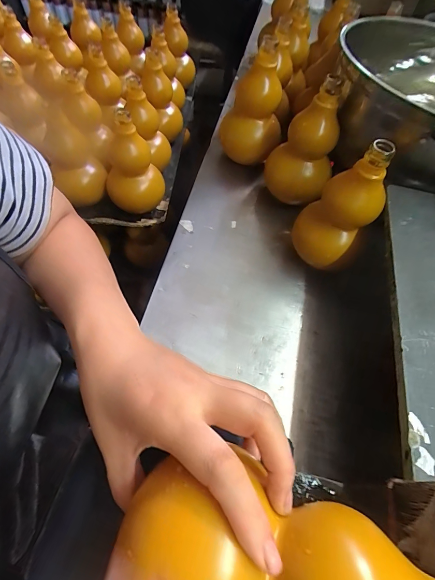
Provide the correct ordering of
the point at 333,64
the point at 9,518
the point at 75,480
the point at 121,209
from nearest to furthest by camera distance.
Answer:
the point at 75,480
the point at 9,518
the point at 333,64
the point at 121,209

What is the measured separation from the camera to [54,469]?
296 millimetres

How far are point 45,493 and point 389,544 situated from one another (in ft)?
0.927

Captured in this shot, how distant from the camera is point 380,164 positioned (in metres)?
0.315

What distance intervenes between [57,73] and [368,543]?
805 millimetres

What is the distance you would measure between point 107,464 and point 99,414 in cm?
3.0

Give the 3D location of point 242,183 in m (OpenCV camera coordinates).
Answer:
(0.042, -0.184, 0.538)

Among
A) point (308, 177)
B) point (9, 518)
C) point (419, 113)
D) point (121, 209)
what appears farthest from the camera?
point (121, 209)

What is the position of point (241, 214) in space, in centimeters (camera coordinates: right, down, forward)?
(3.9, -12.2, 50.8)

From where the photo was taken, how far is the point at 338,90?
0.350 metres

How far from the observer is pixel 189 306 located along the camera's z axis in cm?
40.7

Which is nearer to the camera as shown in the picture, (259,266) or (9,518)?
(9,518)

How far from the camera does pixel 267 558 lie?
13.2 centimetres

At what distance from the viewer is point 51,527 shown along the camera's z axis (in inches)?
8.07

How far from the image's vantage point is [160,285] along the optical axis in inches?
16.33

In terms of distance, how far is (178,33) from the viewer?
0.680m

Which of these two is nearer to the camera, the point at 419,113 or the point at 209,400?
the point at 209,400

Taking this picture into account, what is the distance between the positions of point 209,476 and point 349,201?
32.1 centimetres

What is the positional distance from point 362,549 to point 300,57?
0.627 meters

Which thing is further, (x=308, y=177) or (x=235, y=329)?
(x=308, y=177)

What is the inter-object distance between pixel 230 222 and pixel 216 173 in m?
0.122

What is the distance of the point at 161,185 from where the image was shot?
1.897 feet

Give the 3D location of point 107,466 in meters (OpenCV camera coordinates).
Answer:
(-0.064, 0.104, 0.184)
